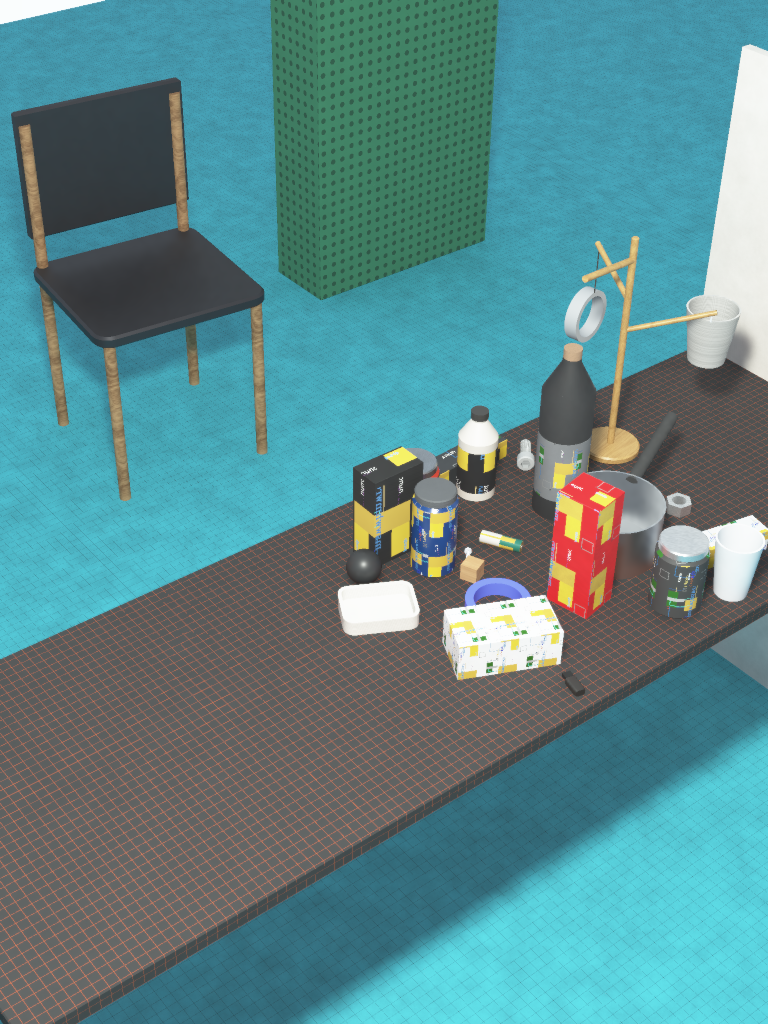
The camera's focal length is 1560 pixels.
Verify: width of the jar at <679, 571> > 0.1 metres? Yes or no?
no

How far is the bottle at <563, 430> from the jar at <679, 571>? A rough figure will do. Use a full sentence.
The actual distance between the bottle at <563, 430> and the jar at <679, 571> is close to 0.3 metres.

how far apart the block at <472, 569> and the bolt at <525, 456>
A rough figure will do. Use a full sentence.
The real-world distance between the block at <472, 569> and the bolt at <525, 456> is approximately 0.3 metres.

